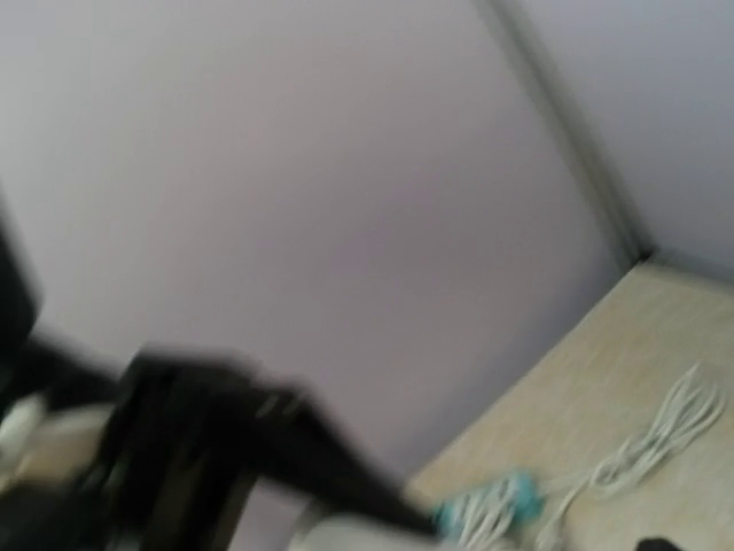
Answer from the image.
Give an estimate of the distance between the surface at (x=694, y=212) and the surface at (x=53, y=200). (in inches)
Approx. 30.9 in.
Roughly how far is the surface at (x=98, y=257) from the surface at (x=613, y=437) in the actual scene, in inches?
Approx. 24.3 in.
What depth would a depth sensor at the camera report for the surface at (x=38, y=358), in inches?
Approx. 8.0 in.
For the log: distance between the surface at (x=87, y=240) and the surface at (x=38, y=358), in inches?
Approx. 17.6 in.
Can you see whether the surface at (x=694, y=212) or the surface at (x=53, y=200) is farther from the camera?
The surface at (x=694, y=212).
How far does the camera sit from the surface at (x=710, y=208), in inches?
Approx. 26.7 in.
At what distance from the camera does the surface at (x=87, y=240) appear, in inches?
Approx. 24.0 in.
